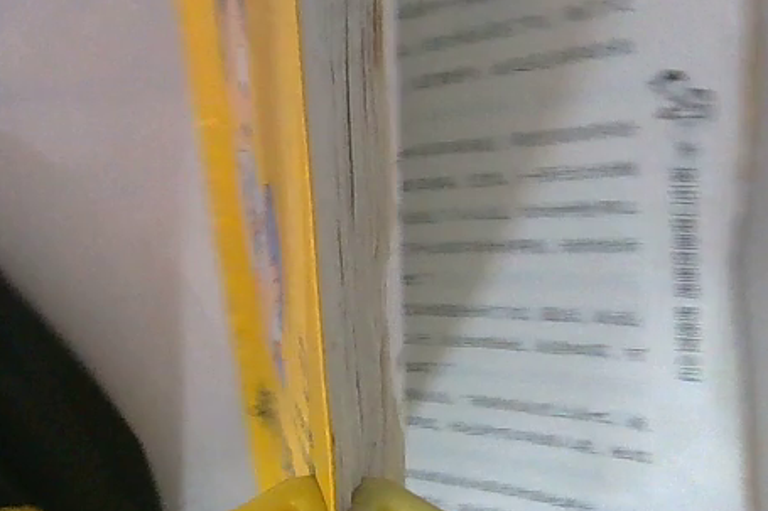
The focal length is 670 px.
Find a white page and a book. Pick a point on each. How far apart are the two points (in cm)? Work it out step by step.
White page: pixel (569, 211), depth ≈ 15.6 cm
Book: pixel (468, 85), depth ≈ 16.1 cm
Difference across the image ≈ 3.9 cm
Depth difference = 16.1 - 15.6 = 0.5 cm
Total distance = √(difference across the image² + depth difference²) = √(3.9² + 0.5²) = 3.9 cm
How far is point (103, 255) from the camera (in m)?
0.251
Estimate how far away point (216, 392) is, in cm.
23.7
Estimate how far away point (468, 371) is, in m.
0.181
